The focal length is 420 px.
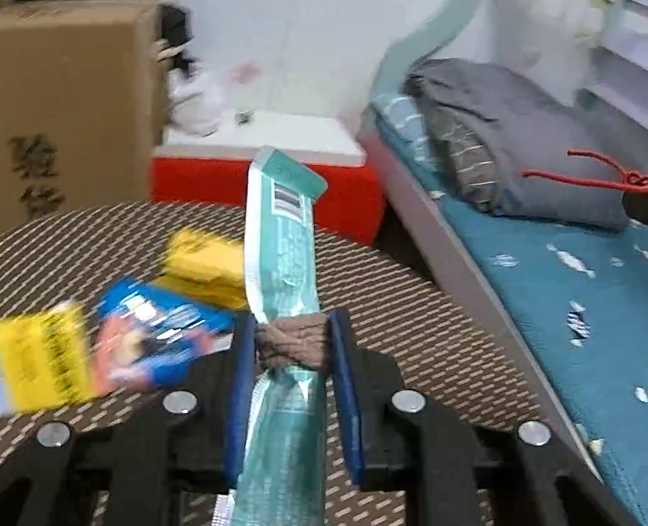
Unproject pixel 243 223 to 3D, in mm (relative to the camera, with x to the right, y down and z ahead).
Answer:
(-83, -40, 423)

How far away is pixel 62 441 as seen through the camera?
62 millimetres

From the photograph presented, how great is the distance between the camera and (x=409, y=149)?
136.4 centimetres

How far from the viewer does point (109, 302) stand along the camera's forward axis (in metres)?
0.276

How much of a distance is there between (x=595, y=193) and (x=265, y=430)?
1451 millimetres

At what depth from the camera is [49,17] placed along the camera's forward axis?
0.535 metres

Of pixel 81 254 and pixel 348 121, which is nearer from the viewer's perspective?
pixel 81 254

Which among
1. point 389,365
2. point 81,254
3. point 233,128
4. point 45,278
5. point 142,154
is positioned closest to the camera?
point 389,365

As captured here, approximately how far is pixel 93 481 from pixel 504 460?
0.260 ft

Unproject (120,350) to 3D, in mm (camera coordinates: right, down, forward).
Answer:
(-135, 62, 253)

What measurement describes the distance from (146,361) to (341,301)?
0.180 metres

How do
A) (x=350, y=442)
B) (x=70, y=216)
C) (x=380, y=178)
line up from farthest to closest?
(x=380, y=178) → (x=70, y=216) → (x=350, y=442)

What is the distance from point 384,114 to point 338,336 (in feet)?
4.935

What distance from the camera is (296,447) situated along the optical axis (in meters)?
0.098

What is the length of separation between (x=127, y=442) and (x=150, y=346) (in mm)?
213

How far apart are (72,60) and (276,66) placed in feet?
3.010

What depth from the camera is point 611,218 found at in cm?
125.2

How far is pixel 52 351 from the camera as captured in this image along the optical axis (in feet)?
0.717

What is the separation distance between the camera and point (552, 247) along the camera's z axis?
112.1cm

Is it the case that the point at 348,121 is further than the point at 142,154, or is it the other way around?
the point at 348,121

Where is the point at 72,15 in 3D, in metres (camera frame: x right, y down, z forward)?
(-0.452, -0.440, 0.554)

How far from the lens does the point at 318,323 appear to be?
0.390ft

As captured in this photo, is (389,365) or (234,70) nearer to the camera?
(389,365)
